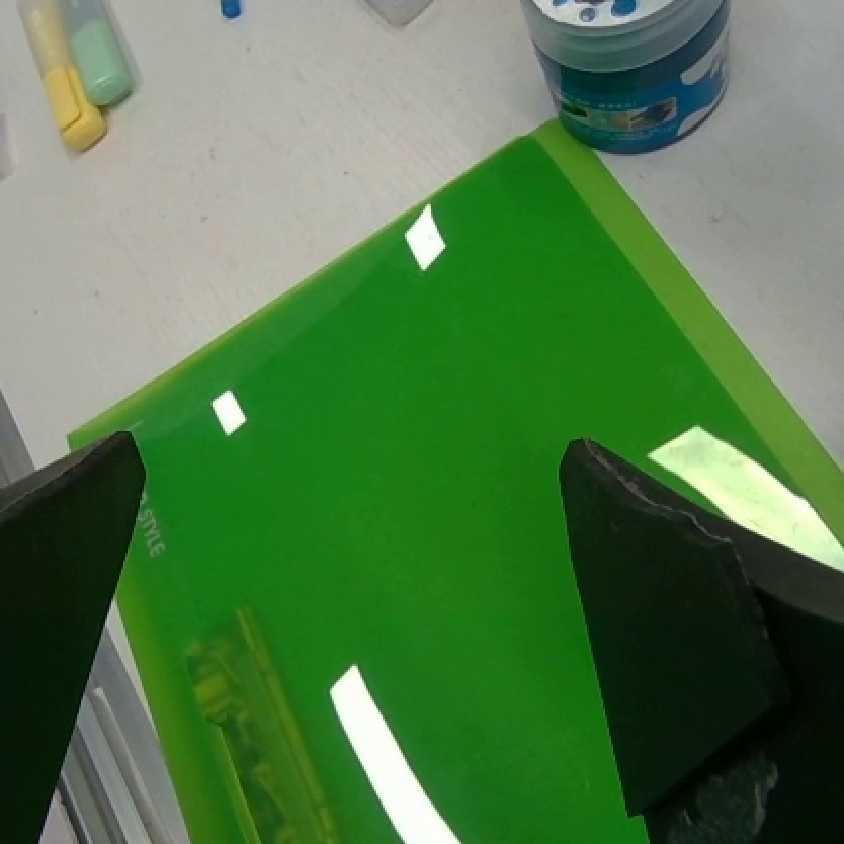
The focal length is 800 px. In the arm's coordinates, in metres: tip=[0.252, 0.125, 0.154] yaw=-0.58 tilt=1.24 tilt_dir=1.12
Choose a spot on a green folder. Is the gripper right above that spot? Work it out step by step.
Green folder: pixel (349, 600)
Spot straight below the gripper: (510, 540)
Error right in the picture ~ -0.059 m
Error up in the picture ~ -0.019 m
Picture right, in the arm's axes = (cos(yaw), sin(yaw)) = (cos(-0.58), sin(-0.58)) = (0.836, -0.548)
Picture up, in the arm's axes = (-sin(yaw), cos(yaw)) = (0.548, 0.836)
Move = error right * picture right + error up * picture up = -0.059 * (0.836, -0.548) + (-0.019) * (0.548, 0.836) = (-0.060, 0.016) m
New position = tip + move = (0.252, 0.125) + (-0.060, 0.016) = (0.192, 0.141) m
Distance to move = sqrt((-0.060)**2 + 0.016**2) = 0.062 m
Lined up (within 0.02 m)? 0.062 >= 0.02, so no
